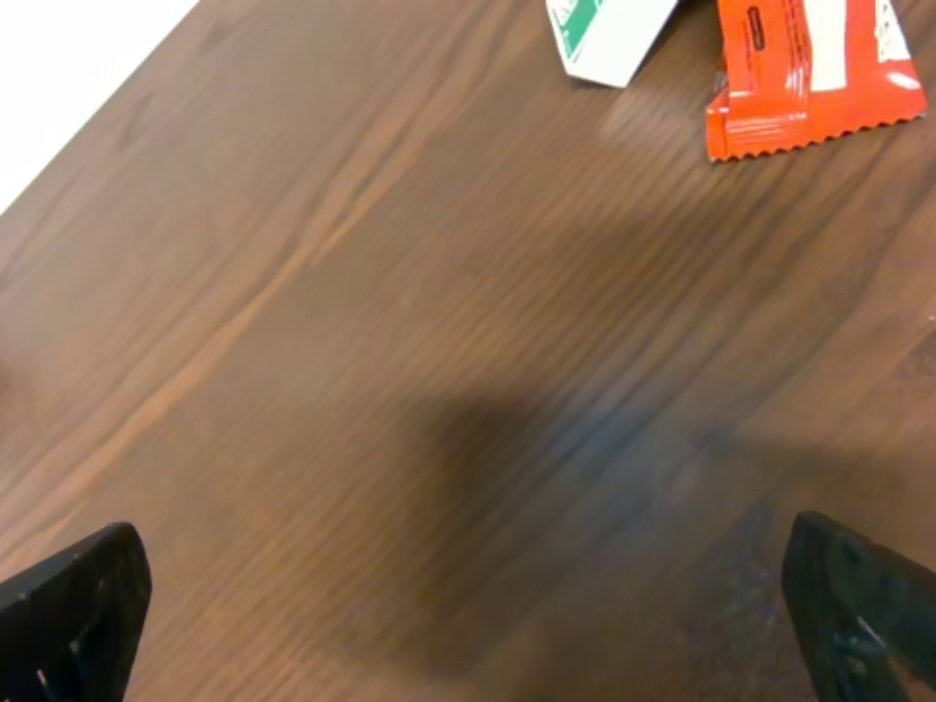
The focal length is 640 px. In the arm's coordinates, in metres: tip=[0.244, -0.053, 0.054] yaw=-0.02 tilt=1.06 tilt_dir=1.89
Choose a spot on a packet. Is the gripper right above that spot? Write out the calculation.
Packet: pixel (806, 71)
Spot straight below the gripper: (601, 631)
Offset right in the image ≈ 0.075 m
Offset up in the image ≈ 0.130 m
Image right, in the arm's axes = (cos(yaw), sin(yaw)) = (cos(-0.02), sin(-0.02)) = (1.000, -0.020)
Image up, in the arm's axes = (-sin(yaw), cos(yaw)) = (0.020, 1.000)
Move = offset right · image right + offset up · image up = 0.075 · (1.000, -0.020) + 0.130 · (0.020, 1.000) = (0.078, 0.129) m
New position = tip + move = (0.244, -0.053) + (0.078, 0.129) = (0.322, 0.076) m
Length of the move = √(0.078² + 0.129²) = 0.151 m
Lined up (within 0.02 m)? 0.151 ≥ 0.02, so no
